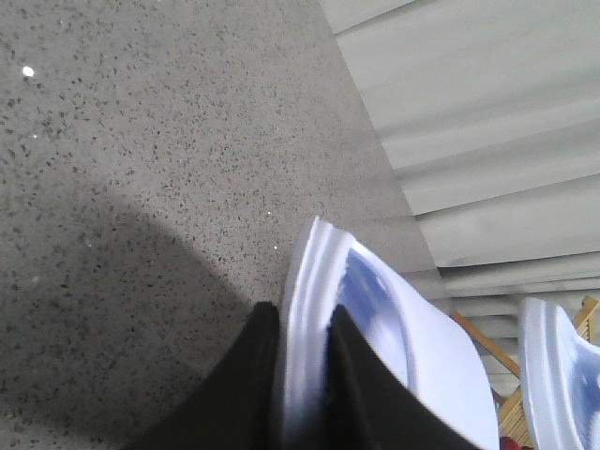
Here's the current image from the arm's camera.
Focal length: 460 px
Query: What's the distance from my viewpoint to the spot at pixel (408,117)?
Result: 0.699 meters
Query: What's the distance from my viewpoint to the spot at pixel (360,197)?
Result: 0.576 meters
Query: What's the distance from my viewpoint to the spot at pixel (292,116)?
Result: 0.426 meters
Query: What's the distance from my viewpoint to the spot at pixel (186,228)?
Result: 0.270 meters
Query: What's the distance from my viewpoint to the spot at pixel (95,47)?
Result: 0.230 meters
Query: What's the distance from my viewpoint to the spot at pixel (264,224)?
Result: 0.352 meters
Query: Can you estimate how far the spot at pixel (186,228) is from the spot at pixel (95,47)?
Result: 0.106 meters
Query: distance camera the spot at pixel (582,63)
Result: 0.596 meters
